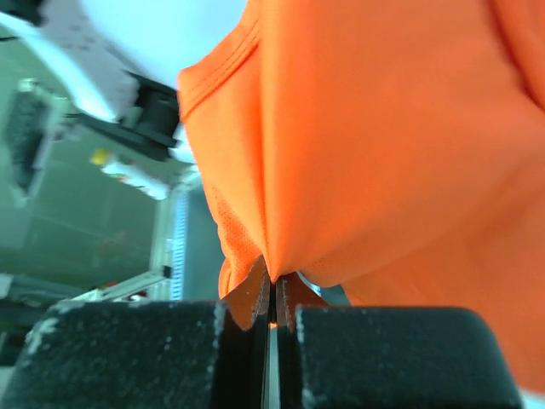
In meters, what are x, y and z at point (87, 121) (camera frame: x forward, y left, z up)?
(0.451, 0.241, 0.117)

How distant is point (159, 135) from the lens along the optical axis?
440mm

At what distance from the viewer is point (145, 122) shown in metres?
0.436

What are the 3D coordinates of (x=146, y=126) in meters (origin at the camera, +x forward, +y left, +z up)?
(0.435, 0.155, 0.106)

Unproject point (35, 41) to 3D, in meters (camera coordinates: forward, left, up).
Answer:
(0.306, 0.211, 0.153)

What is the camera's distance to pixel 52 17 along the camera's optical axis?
0.286 meters

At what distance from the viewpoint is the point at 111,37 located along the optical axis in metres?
0.529

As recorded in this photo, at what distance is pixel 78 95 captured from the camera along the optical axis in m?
0.402

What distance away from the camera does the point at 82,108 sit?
426mm

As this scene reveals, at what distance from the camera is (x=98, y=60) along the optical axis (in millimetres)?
360

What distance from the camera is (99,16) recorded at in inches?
19.40

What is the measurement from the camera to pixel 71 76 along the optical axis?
1.180ft
